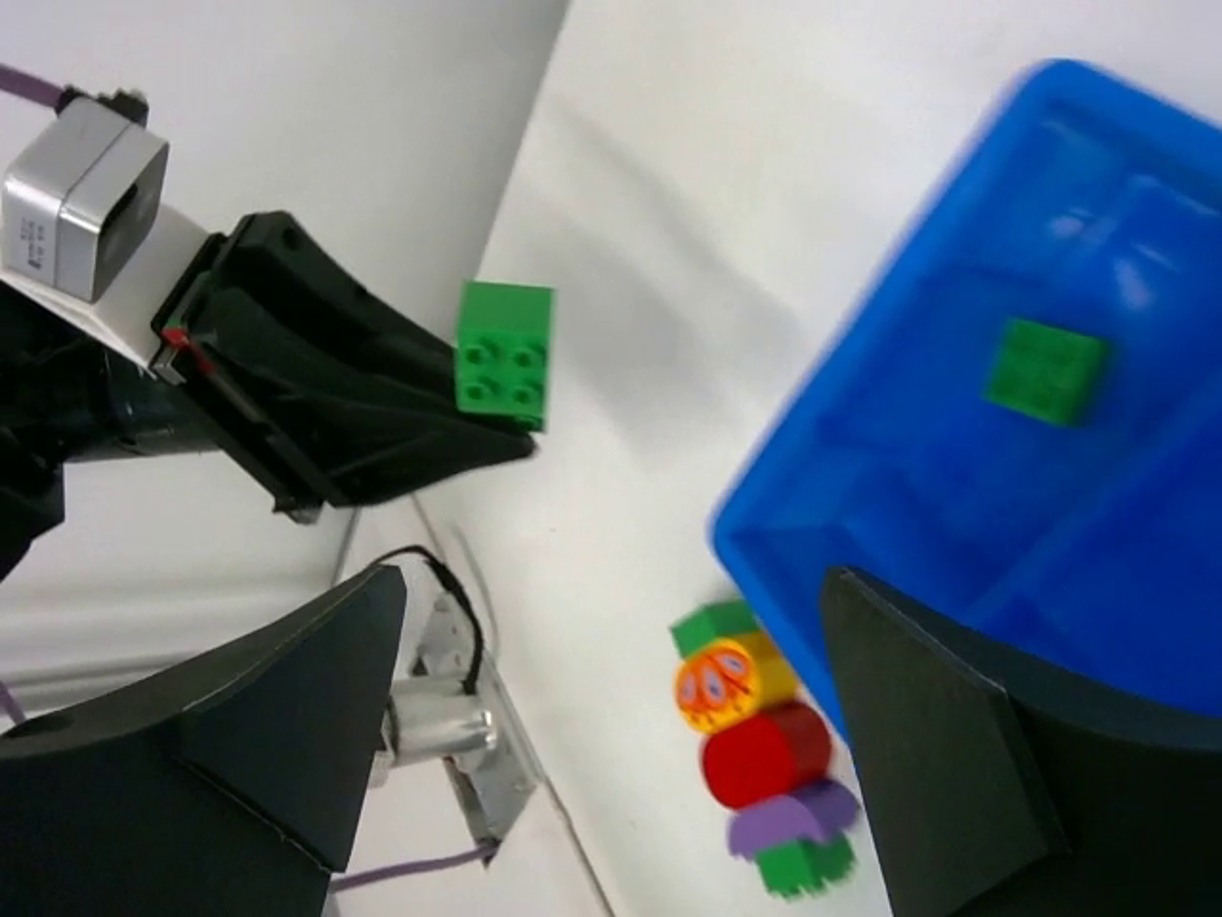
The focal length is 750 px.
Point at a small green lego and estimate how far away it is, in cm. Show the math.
Location: (795, 870)
Edges: (764, 881), (851, 853)
Size in pixels = √((851 - 764)² + (881 - 853)²) = 91 px
Physical size ≈ 4.2 cm
Distance = focal length × physical size / size in pixels = 750 × 4.2 / 91 = 34.6 cm
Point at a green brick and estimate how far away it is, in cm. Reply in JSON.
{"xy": [728, 619], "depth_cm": 38.4}
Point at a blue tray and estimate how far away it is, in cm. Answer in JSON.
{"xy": [1062, 539], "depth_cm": 22.8}
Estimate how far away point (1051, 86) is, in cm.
20.5
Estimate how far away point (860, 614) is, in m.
0.126
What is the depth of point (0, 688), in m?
0.694
